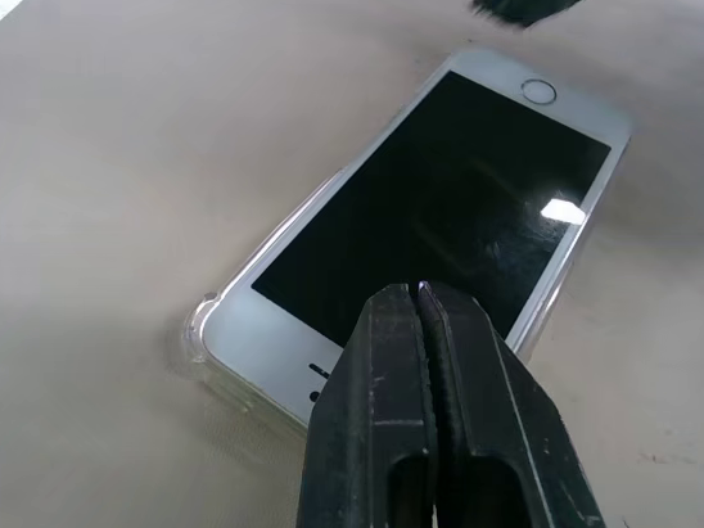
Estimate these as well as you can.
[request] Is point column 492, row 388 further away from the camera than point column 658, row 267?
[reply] No
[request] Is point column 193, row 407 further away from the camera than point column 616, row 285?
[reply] No
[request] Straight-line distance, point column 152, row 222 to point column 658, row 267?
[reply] 12.3 centimetres
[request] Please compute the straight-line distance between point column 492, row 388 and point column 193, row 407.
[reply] 6.0 centimetres
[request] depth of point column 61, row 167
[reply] 12.5 centimetres
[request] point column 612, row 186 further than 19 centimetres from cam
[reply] No
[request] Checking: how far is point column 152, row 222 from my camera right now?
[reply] 11.9 centimetres
